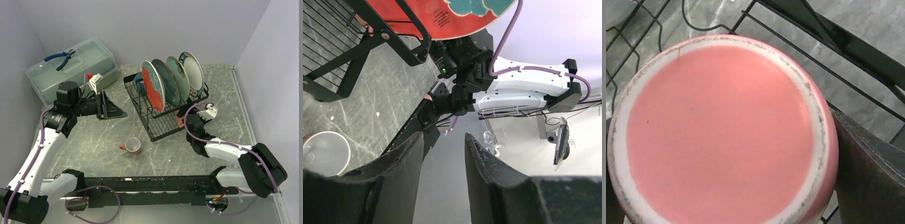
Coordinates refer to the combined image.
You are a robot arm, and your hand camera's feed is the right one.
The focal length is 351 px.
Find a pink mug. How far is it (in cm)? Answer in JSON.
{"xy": [723, 144], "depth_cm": 10.2}
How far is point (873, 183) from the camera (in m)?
0.10
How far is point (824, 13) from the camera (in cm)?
26.6
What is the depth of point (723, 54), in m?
0.11
